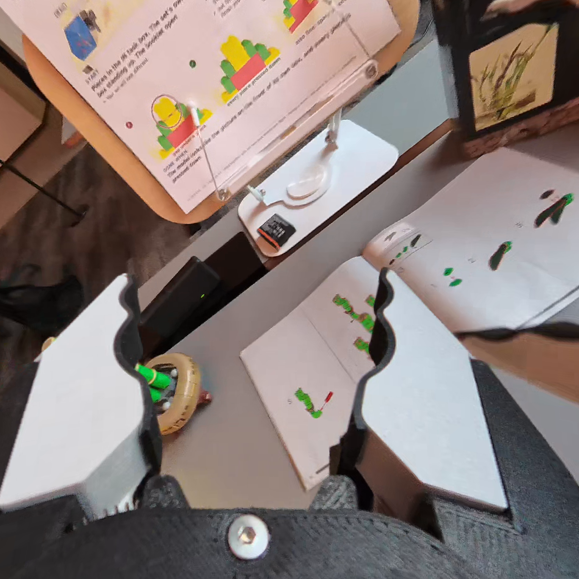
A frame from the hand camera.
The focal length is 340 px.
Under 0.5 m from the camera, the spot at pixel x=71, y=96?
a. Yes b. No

a

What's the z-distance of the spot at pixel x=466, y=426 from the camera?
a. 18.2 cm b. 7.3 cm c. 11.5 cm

b

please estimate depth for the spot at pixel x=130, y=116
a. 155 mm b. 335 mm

b

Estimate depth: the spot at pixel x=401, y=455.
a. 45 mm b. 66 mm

b

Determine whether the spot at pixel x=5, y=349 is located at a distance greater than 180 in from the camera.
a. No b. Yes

a

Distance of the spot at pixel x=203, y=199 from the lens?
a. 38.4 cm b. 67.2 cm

a

